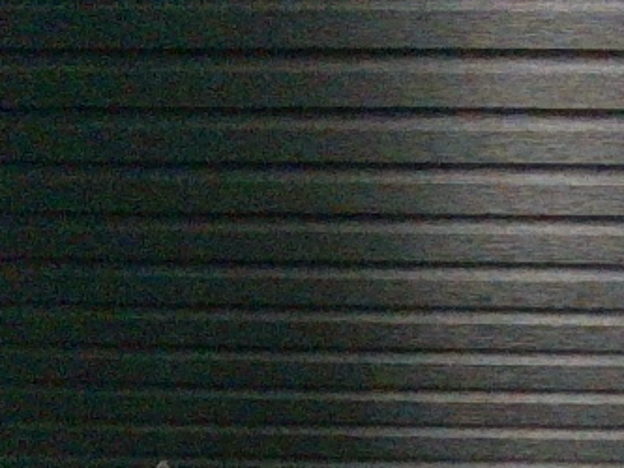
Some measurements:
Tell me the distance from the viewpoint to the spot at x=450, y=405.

~36.7 cm

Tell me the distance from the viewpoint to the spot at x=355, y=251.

~33.3 cm

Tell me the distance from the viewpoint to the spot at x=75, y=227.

~34.5 cm

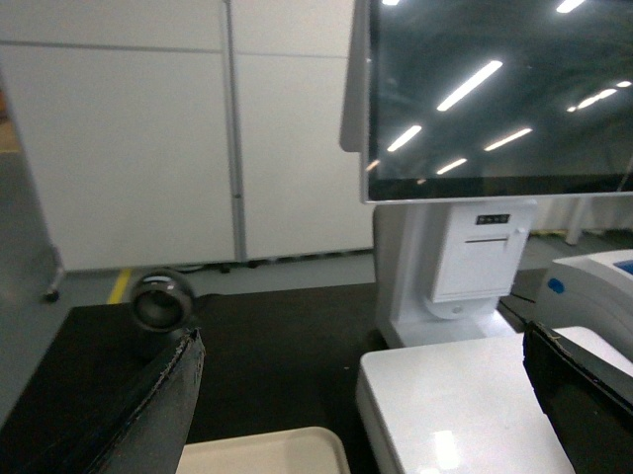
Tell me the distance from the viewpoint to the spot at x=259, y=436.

~47.6 cm

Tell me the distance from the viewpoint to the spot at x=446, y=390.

~45.6 cm

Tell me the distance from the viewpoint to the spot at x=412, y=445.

~39.2 cm

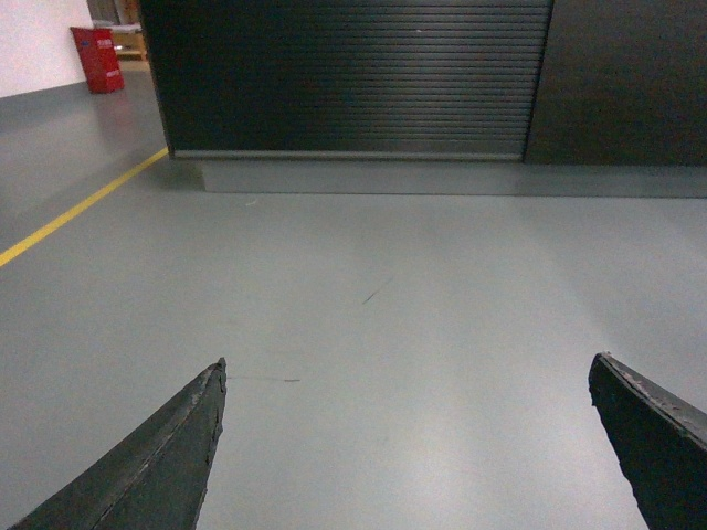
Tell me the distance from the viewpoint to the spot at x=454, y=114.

~149.1 cm

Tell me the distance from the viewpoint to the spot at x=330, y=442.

~77.3 cm

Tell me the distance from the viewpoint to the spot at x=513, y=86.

~144.0 cm

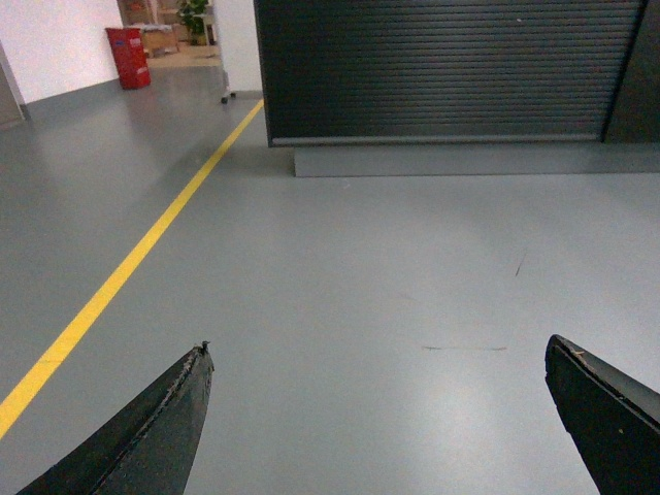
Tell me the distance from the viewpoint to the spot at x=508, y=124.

~154.1 cm

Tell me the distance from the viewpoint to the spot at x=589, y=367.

~8.4 cm

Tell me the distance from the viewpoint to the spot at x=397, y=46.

~140.4 cm

